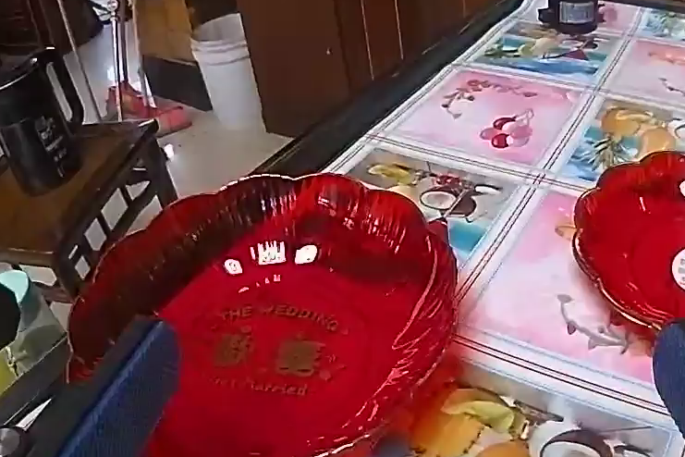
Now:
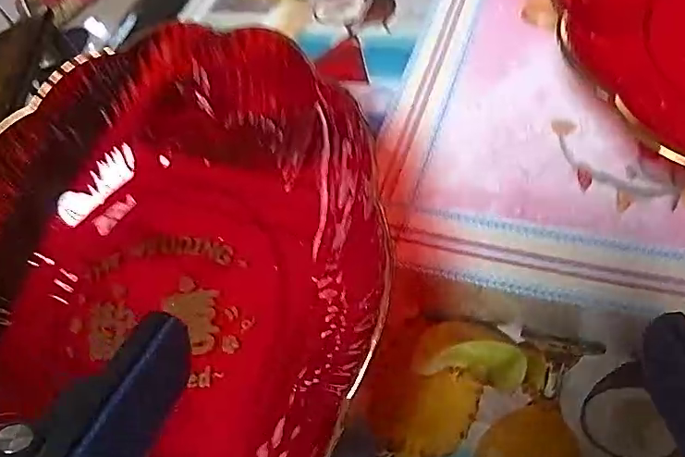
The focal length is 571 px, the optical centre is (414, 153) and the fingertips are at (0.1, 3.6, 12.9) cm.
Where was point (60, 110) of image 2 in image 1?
[240, 202]
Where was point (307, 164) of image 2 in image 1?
[405, 284]
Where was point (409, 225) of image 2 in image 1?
[458, 333]
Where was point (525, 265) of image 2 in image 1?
[524, 367]
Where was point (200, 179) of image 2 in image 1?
[323, 278]
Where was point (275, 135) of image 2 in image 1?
[388, 261]
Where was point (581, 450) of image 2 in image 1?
out of view
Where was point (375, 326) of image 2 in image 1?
[426, 382]
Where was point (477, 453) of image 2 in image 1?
out of view
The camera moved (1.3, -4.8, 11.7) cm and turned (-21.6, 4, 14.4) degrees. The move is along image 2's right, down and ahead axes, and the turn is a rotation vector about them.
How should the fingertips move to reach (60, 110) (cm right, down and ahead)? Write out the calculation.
Match in image 1: (240, 202)
Lens distortion: too large to triangulate
Depth by eye ≈ 20.9 cm
Right of the camera ≈ -15.1 cm
Down from the camera ≈ -1.9 cm
From the fingertips = (right, down, depth) - fingertips = (-15.1, -1.9, 20.9) - (0.1, 3.6, 12.9) = (-15.2, -5.5, 8.0) cm
Is that point where the fingertips would close? no
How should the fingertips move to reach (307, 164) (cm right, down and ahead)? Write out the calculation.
Match in image 1: (405, 284)
Lens distortion: small
Without the rotation = (405, 284) rotated by (21.6, -4, -14.4) degrees = (371, 71)
Parallax in y = 71 - 164 = -93 px
Pixels from centre = 71 - 153 = -82 px
Depth = (focal length × move down - pixels from centre × move ahead) / parallax = (571 × (-4.8) - (-82) × 11.7) / (-93) = (-2740.8 - (-959.4)) / (-93) = -1781.4 / (-93) = 19.2 cm
Right of the camera = (x - centre x) × depth / focal length = (307 - 414) × 19.2 / 571 = -3.6 cm
Down from the camera = (y - centre y) × depth / focal length = (164 - 153) × 19.2 / 571 = 0.4 cm
From the fingertips = (right, down, depth) - fingertips = (-3.6, 0.4, 19.2) - (0.1, 3.6, 12.9) = (-3.7, -3.2, 6.3) cm
Is that point where the fingertips would close? no
